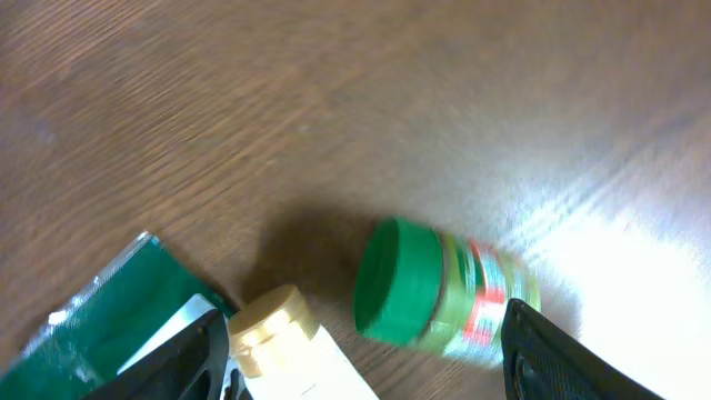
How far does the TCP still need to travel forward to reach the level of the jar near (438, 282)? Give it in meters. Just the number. 0.07
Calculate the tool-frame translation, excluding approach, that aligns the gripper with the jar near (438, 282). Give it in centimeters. right 4, then down 4
